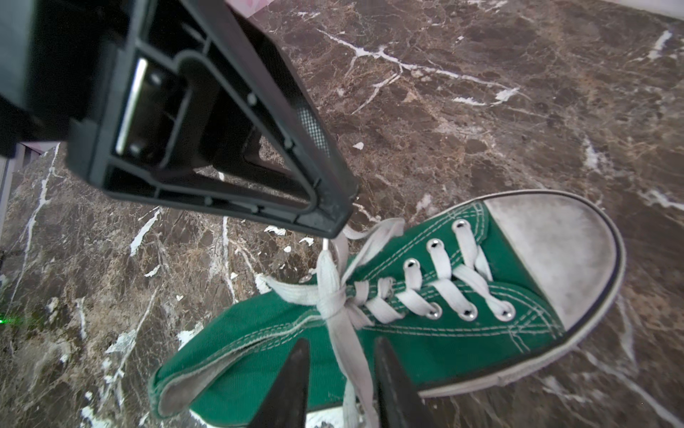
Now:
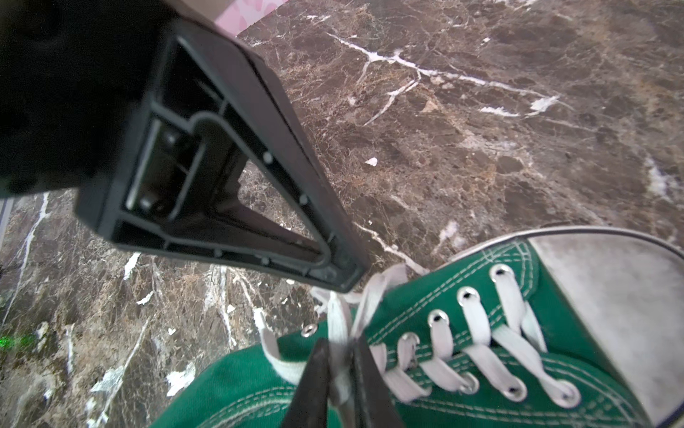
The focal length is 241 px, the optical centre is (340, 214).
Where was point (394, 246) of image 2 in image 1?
[378, 217]
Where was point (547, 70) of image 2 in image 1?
[510, 65]
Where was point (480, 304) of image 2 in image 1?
[444, 250]
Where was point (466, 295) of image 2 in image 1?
[433, 245]
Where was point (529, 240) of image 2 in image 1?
[484, 201]
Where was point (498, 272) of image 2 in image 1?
[458, 225]
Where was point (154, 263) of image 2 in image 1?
[159, 240]
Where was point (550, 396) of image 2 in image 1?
[494, 314]
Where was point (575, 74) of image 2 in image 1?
[533, 69]
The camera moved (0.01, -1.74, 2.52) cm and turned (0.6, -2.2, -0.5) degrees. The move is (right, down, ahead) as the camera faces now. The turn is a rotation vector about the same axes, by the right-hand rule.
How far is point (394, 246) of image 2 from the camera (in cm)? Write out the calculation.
Same point in image 1: (378, 217)
Lens distortion: small
With the camera's turn undone = (378, 217) rotated by (-0.6, 2.2, 0.5) degrees = (388, 220)
Parallax in y = 220 - 246 = -26 px
Pixels from centre = 220 - 214 = 6 px
Depth = (focal length * move down - pixels from centre * move ahead) / parallax = (241 * (-1.74) - 6 * 2.52) / (-26) = (-419.34 - 15.12) / (-26) = -434.46 / (-26) = 16.7 cm
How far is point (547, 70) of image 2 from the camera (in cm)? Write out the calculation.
Same point in image 1: (510, 65)
Lens distortion: small, but non-square pixels can throw off triangulation
Depth by eye ~ 20.8 cm
